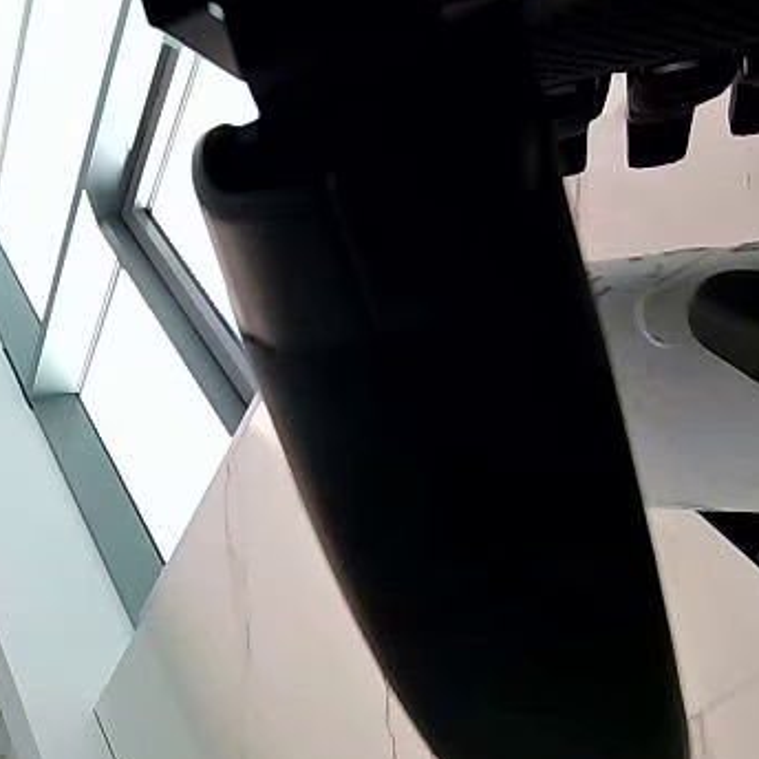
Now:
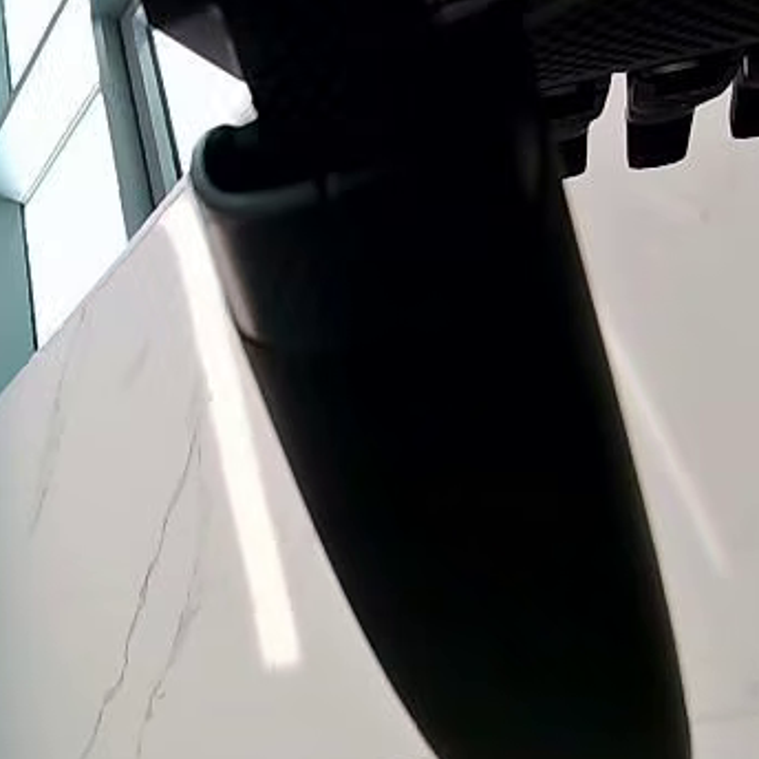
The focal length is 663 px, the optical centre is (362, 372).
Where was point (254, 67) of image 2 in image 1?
on the gripper
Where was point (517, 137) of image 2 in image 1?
on the gripper
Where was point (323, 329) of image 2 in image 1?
on the gripper
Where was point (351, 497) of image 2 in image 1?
on the gripper
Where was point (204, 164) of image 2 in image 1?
on the gripper
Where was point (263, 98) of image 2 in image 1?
on the gripper
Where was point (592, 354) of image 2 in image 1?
on the gripper
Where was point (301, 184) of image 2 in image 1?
on the gripper
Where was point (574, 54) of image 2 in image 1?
on the gripper
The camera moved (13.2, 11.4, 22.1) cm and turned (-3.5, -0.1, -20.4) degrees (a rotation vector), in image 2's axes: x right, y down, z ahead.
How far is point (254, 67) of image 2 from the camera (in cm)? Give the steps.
In image 1: it moves with the camera, so can't triangulate
Depth by eye ≈ 4.7 cm
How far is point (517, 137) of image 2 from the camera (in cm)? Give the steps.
In image 1: it moves with the camera, so can't triangulate
Depth by eye ≈ 4.6 cm
